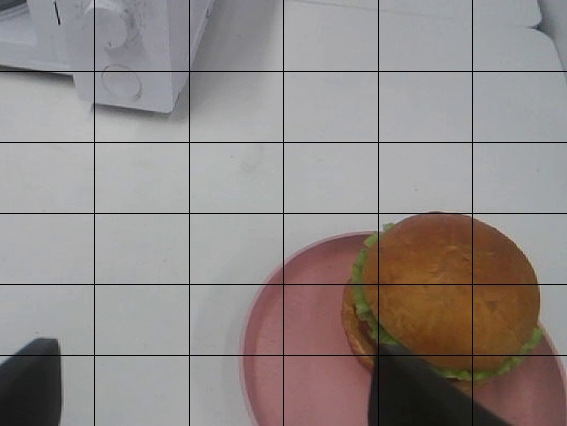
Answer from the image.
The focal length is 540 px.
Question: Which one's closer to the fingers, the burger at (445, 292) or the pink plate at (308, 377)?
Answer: the burger

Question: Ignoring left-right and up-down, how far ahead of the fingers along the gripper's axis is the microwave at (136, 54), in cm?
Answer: 39.0 centimeters

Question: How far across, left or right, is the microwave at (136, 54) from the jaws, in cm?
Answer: 6.5 centimeters left

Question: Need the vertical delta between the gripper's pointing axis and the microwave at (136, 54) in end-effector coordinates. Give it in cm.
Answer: 5.4 centimeters up

